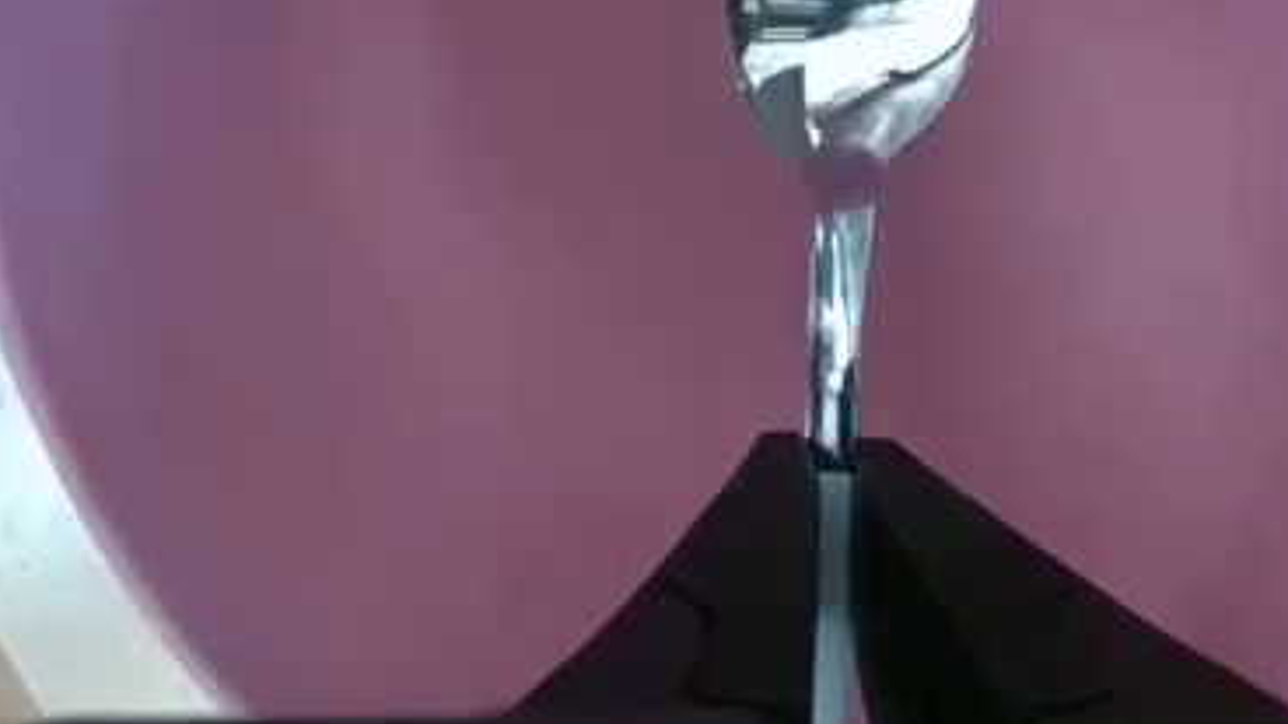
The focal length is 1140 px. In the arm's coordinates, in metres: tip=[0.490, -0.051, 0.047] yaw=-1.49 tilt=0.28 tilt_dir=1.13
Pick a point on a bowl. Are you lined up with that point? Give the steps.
Bowl: pixel (302, 180)
Going straight down, the gripper lands at: (885, 357)
Error right in the picture ≈ -0.064 m
Error up in the picture ≈ 0.024 m
Picture right, in the arm's axes = (cos(yaw), sin(yaw)) = (cos(-1.49), sin(-1.49)) = (0.081, -0.997)
Picture up, in the arm's axes = (-sin(yaw), cos(yaw)) = (0.997, 0.081)
Move = error right × picture right + error up × picture up = -0.064 × (0.081, -0.997) + 0.024 × (0.997, 0.081) = (0.019, 0.066) m
Target = tip + move = (0.490, -0.051) + (0.019, 0.066) = (0.509, 0.015) m
Distance to move = √(0.019² + 0.066²) = 0.069 m
Lined up (within 0.02 m)? 0.069 ≥ 0.02, so no
